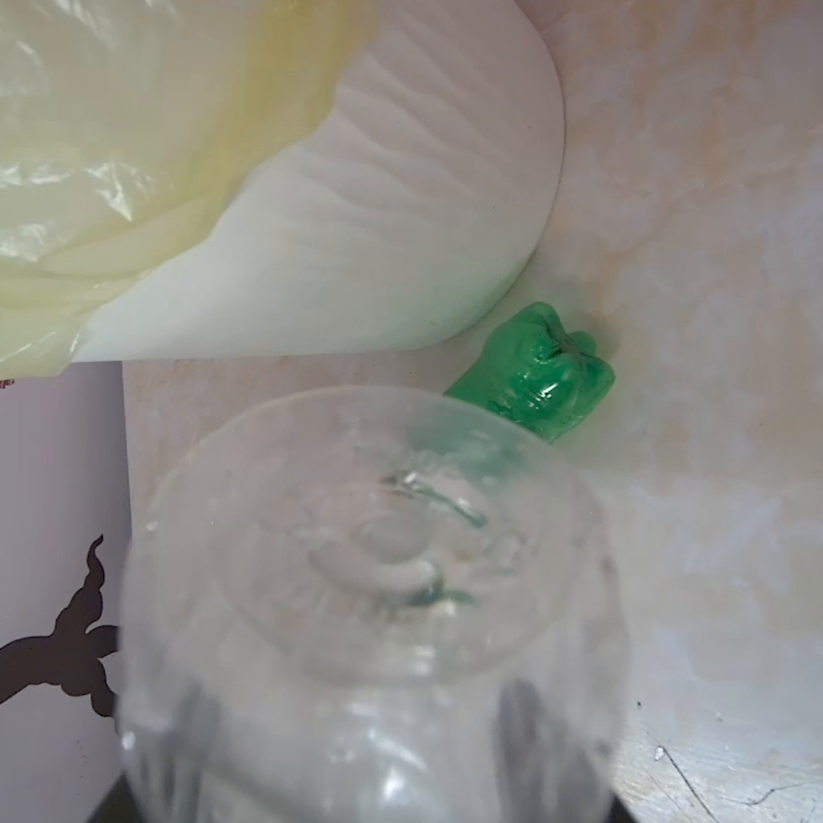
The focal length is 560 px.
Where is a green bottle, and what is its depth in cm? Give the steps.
Location: (538, 375)
Opposite edges: (486, 340), (585, 416)
Span in the image = √((585 - 486)² + (416 - 340)²) = 125 px
True span ≈ 6.0 cm
Distance from the camera = focal length × true span / span in the image = 560 × 6.0 / 125 = 26.9 cm
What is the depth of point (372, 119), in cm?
19.5
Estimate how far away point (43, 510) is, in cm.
68.0
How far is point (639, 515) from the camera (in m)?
0.29
